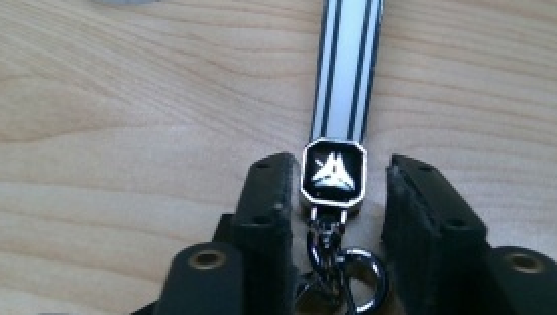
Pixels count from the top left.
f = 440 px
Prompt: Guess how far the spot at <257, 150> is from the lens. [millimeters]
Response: 123 millimeters

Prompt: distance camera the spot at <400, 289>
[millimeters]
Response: 83 millimeters

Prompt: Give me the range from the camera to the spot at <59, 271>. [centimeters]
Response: 11.2 centimeters

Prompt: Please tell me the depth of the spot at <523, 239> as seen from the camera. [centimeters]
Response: 10.6 centimeters

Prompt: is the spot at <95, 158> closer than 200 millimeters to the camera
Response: yes

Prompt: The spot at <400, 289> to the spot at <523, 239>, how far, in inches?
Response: 1.8 inches

